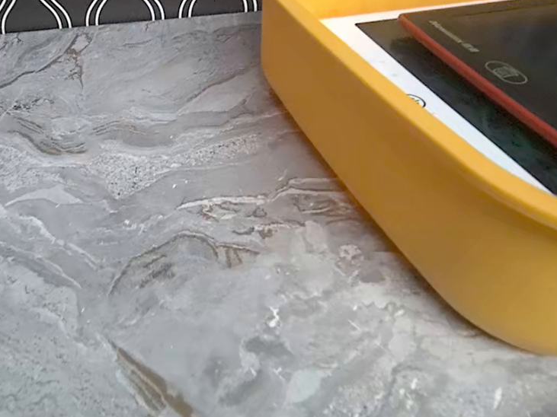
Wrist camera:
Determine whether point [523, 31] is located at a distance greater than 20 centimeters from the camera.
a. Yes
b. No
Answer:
a. Yes
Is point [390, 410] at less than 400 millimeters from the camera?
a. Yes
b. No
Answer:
a. Yes
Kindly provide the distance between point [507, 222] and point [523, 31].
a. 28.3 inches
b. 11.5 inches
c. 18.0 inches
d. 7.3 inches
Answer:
d. 7.3 inches
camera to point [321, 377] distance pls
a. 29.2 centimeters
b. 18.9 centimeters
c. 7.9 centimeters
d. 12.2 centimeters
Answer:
b. 18.9 centimeters
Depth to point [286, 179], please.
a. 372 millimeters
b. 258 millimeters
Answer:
b. 258 millimeters
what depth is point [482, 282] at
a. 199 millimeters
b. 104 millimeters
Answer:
a. 199 millimeters
